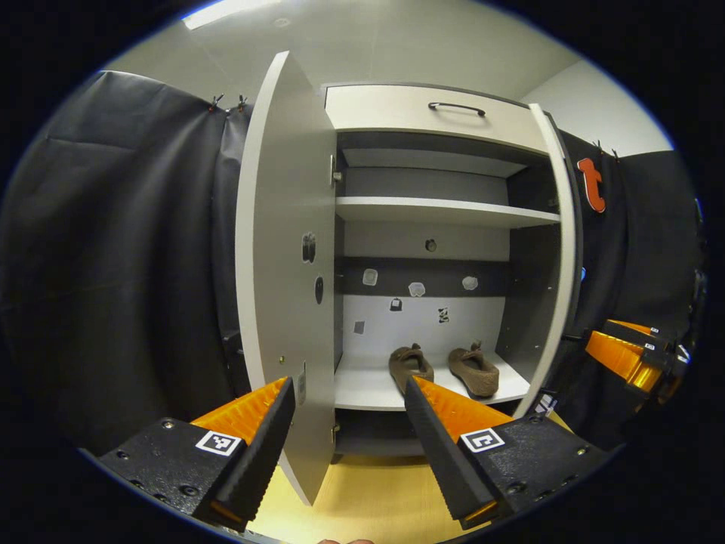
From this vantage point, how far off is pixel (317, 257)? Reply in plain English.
That's 307 millimeters.
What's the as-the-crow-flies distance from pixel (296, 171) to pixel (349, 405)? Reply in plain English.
469 millimeters
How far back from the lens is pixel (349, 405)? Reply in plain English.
Estimated at 420 millimeters.
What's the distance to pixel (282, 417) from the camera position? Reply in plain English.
Roughly 101 millimeters.
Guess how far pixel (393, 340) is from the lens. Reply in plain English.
About 691 millimeters from the camera.
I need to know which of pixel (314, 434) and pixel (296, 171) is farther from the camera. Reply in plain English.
That would be pixel (314, 434).
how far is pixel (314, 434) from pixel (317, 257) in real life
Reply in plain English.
298 millimeters or so.
